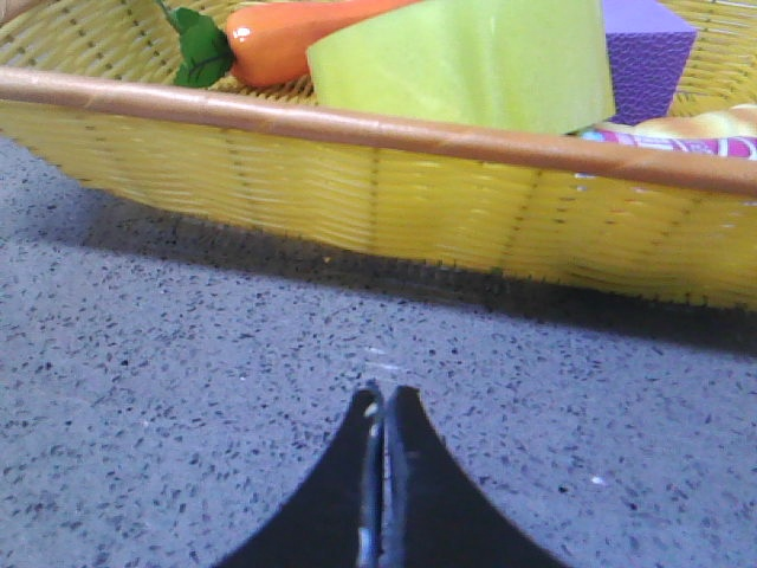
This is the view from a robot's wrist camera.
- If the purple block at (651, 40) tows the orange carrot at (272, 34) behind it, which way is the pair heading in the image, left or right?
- right
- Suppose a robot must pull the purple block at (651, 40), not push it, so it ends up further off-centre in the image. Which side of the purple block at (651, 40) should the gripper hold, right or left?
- right
